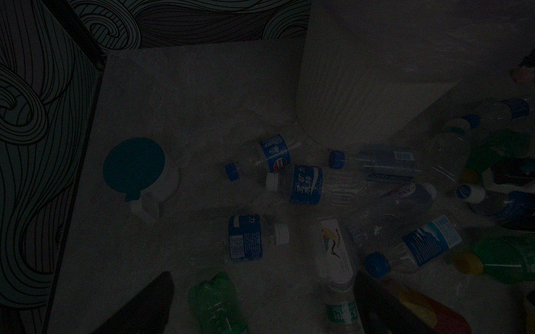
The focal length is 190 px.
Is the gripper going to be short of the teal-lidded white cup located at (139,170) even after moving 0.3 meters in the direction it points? No.
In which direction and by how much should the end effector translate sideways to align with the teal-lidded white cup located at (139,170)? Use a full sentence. Measured left/right from the fingertips, the teal-lidded white cup located at (139,170) sits 0.180 meters to the left.
